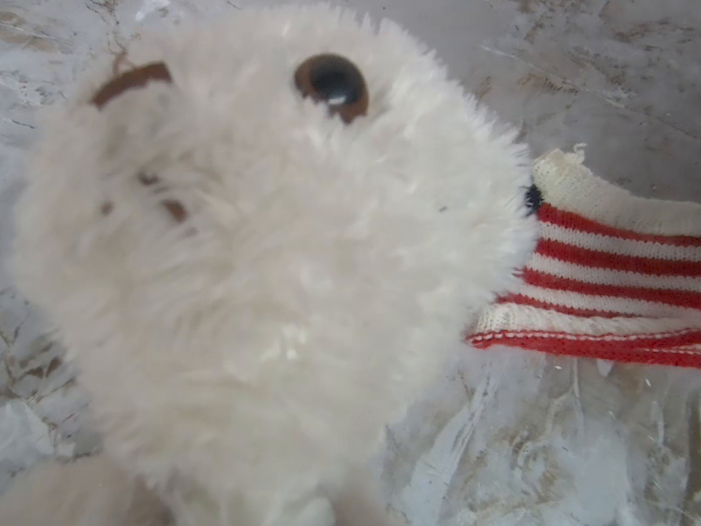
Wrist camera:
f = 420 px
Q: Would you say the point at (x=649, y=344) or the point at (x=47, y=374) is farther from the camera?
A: the point at (x=649, y=344)
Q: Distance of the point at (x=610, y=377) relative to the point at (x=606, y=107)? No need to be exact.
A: 150 millimeters
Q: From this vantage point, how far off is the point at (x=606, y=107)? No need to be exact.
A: 290 millimeters
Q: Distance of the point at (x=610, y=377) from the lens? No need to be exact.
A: 224 millimeters
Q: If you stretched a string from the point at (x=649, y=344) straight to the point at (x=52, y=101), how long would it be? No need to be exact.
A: 314 millimeters
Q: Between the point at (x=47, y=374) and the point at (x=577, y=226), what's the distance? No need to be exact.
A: 251 millimeters
